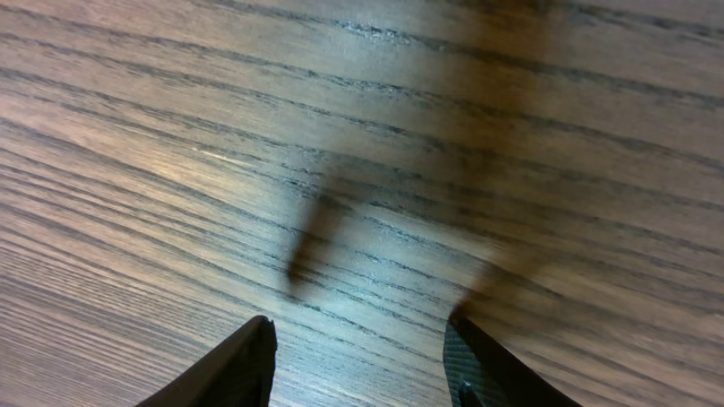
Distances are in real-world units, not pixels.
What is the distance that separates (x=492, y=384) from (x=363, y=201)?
44mm

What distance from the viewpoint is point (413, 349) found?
4.10 inches

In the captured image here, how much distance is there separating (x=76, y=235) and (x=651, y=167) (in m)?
0.147

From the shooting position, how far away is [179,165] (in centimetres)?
8.9

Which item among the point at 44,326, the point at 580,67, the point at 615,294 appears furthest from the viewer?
the point at 44,326

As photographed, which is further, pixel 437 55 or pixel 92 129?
pixel 92 129

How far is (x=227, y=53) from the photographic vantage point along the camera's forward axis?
0.240 feet

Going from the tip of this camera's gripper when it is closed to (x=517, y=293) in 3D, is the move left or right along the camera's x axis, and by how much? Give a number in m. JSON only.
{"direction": "right", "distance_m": 0.038}

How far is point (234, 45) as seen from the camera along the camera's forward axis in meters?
0.072

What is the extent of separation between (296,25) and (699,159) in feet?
0.251

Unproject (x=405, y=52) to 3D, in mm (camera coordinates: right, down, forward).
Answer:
(8, -27, 66)

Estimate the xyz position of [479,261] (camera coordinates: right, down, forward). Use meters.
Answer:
(0.028, 0.014, 0.085)

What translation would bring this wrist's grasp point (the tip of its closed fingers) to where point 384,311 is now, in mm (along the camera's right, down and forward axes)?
(7, -5, 4)

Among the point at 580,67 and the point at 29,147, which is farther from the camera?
the point at 29,147

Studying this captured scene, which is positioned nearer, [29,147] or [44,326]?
[29,147]

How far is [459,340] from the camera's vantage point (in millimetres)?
82

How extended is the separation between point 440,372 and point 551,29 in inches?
3.59

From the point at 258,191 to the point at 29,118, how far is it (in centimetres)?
6.2

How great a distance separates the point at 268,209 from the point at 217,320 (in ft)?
0.163

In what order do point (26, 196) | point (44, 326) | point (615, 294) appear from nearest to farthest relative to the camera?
point (615, 294) → point (26, 196) → point (44, 326)

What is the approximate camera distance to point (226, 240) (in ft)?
0.322

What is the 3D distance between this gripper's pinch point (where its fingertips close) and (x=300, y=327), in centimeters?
2.3

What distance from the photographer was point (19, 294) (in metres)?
0.133

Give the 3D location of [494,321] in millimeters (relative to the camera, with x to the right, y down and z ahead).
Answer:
(34, 30, 92)

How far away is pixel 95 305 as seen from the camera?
0.415ft

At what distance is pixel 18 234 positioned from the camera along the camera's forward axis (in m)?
0.116

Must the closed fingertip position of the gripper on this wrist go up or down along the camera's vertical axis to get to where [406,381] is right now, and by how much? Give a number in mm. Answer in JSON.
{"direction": "down", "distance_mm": 20}
